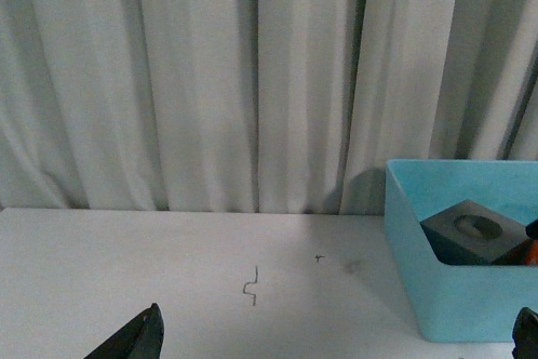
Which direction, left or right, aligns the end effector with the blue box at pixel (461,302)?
right
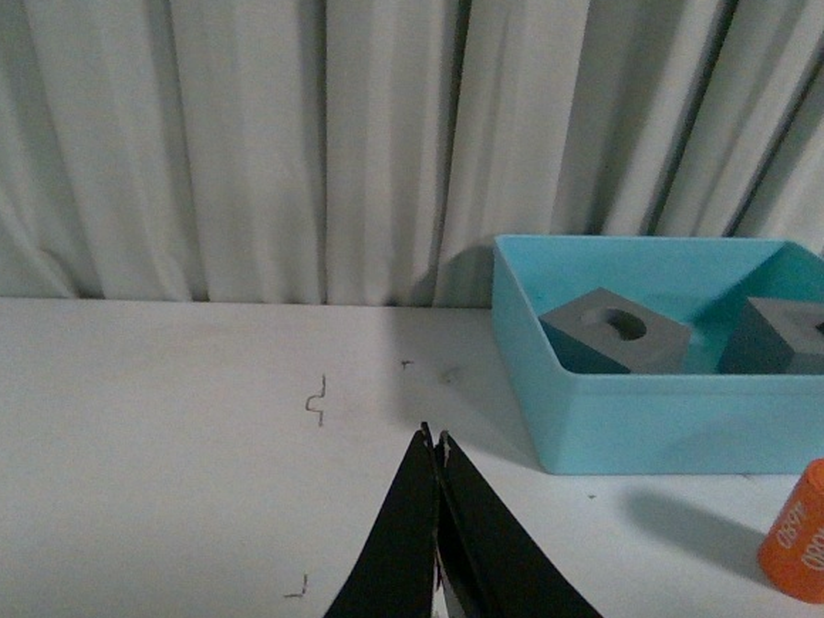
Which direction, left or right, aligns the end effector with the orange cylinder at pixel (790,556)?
right
